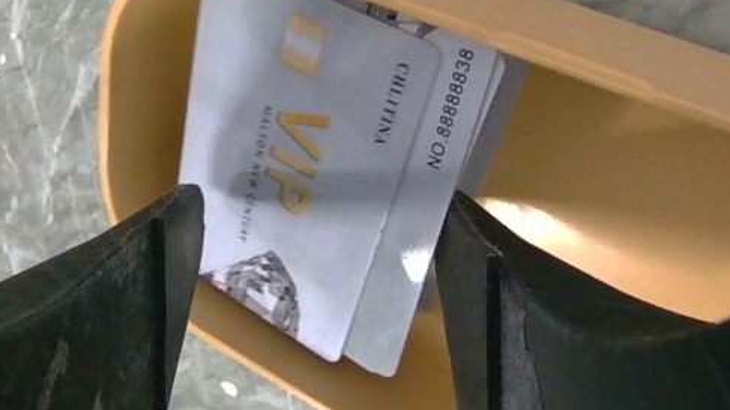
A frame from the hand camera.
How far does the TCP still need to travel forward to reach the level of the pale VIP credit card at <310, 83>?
About 1.0 cm along the axis.
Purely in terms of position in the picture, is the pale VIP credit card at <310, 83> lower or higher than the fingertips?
The pale VIP credit card at <310, 83> is higher in the picture.
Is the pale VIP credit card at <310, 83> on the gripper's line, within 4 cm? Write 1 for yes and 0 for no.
1
